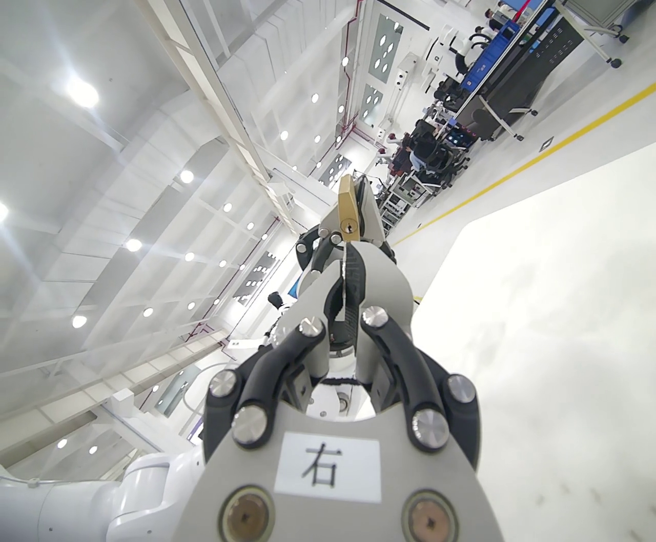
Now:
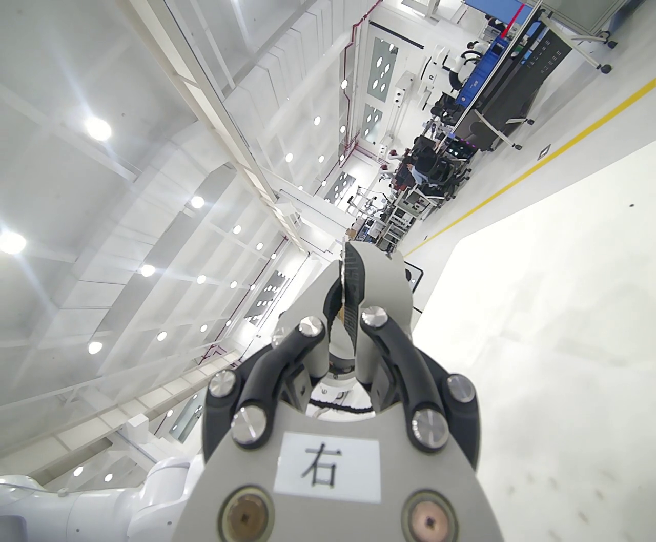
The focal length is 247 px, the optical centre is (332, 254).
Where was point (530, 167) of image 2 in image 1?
[530, 158]
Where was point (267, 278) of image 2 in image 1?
[257, 258]
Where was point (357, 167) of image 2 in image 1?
[354, 149]
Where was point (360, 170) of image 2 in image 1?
[357, 153]
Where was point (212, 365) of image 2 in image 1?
[199, 343]
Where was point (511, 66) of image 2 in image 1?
[520, 54]
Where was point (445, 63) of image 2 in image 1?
[452, 45]
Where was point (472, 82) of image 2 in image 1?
[479, 66]
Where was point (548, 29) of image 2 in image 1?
[561, 17]
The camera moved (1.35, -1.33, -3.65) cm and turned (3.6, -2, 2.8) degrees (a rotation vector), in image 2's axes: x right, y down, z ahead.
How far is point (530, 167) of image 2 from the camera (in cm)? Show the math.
Match in image 1: (530, 158)
Lens distortion: small
With the camera's turn undone = (530, 158) rotated by (-3.6, 2, -2.8) degrees = (535, 163)
Disparity in x = 535 - 530 = 5 px, too small to triangulate
Depth ≈ 205.7 cm
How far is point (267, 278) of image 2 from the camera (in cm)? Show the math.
Match in image 1: (257, 258)
Lens distortion: small
With the camera's turn undone = (257, 258) rotated by (-3.6, 2, -2.8) degrees = (267, 277)
Disparity in y = 277 - 278 = -1 px, too small to triangulate
Depth ≈ 651.3 cm
